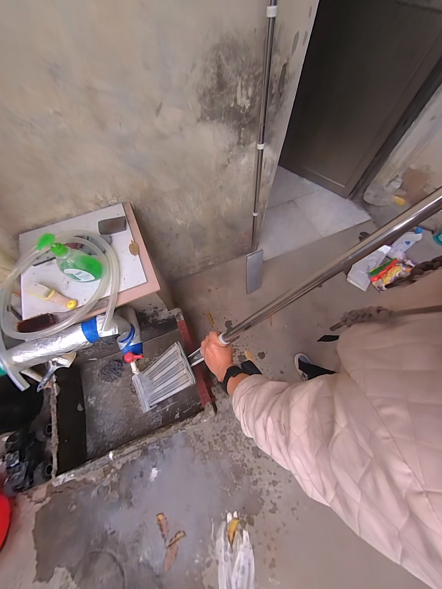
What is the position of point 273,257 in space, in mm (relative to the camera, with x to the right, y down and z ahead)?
(370, -260, 1450)

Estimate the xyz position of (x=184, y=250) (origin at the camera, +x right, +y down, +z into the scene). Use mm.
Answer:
(-200, -243, 1135)

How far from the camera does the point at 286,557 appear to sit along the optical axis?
87.4cm

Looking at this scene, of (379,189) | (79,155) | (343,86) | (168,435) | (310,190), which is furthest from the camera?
(310,190)

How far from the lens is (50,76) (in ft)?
1.48

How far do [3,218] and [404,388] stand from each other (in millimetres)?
992

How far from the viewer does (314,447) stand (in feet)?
0.71

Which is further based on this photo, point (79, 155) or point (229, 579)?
point (229, 579)

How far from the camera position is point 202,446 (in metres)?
1.04

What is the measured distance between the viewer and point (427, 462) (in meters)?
0.12

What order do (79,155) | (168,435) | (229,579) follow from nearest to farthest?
(79,155)
(168,435)
(229,579)

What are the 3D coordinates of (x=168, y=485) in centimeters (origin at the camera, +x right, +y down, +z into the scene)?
(-25.1, 91.6, 98.3)

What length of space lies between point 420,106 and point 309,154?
2.069 ft

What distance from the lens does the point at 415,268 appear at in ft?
0.91

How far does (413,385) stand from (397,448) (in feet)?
0.14

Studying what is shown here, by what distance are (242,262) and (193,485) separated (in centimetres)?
127.2

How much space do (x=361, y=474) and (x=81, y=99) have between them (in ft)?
2.70

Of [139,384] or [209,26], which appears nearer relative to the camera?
[209,26]

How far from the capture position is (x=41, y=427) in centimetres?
104.4

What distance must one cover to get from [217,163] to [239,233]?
0.47m

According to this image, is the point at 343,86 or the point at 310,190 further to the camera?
the point at 310,190

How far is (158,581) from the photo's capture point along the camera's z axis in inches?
33.54

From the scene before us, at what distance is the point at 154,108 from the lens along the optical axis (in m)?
0.57
